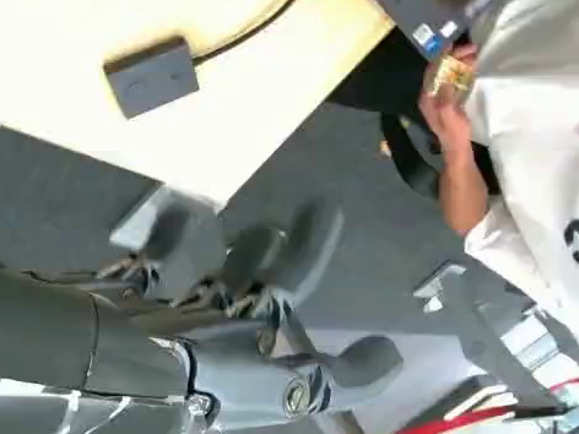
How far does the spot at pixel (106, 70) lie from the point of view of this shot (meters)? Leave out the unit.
0.405

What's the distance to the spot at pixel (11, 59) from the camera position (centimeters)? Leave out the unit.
36.2

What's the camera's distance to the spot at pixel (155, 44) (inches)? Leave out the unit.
16.4

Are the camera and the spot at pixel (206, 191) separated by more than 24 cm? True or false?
True

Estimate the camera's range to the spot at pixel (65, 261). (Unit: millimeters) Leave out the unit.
1777

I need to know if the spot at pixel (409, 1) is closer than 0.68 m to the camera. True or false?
True

